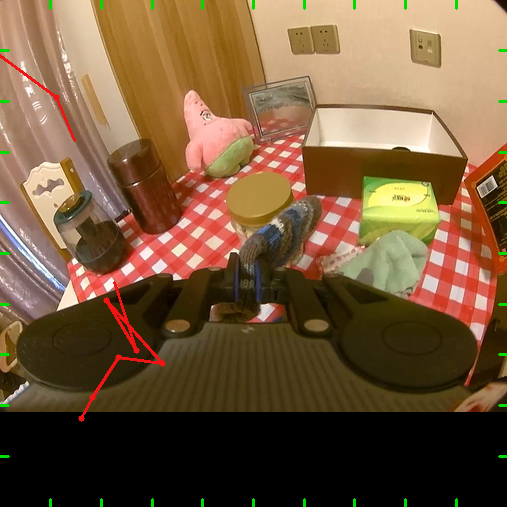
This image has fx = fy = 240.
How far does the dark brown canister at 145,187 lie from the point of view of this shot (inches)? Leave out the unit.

17.7

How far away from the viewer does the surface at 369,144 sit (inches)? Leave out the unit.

23.3

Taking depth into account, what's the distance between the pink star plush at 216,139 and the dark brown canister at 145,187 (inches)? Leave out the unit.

8.2

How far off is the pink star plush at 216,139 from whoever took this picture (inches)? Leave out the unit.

21.8

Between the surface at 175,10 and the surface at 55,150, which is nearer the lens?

surface at 175,10

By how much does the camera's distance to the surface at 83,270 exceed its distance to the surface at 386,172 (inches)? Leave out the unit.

2.5

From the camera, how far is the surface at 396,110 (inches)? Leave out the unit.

19.5

